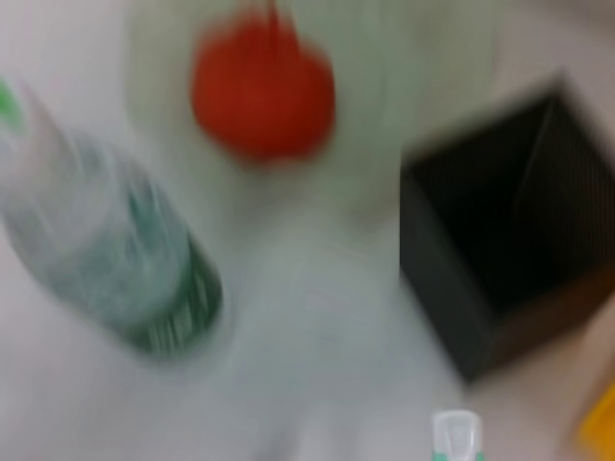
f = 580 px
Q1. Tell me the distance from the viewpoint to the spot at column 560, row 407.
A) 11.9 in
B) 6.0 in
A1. A) 11.9 in

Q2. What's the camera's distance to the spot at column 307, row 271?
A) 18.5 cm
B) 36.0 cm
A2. B) 36.0 cm

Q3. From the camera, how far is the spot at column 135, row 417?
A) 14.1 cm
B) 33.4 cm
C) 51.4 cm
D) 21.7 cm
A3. B) 33.4 cm

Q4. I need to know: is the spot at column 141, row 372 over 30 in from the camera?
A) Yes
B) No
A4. B) No

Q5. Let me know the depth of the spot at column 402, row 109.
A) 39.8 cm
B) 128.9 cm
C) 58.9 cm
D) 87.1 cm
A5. A) 39.8 cm

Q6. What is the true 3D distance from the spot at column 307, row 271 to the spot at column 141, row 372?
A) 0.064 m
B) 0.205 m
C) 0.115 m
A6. C) 0.115 m

